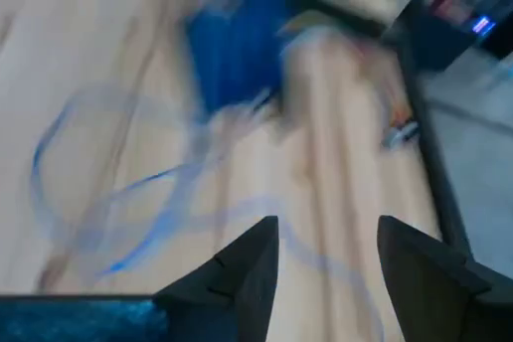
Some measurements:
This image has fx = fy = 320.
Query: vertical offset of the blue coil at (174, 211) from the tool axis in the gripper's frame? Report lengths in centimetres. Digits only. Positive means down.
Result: 8.6
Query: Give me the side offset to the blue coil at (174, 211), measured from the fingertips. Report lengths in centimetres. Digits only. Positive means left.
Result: 13.3
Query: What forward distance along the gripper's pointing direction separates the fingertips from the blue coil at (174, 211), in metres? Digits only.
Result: 0.183
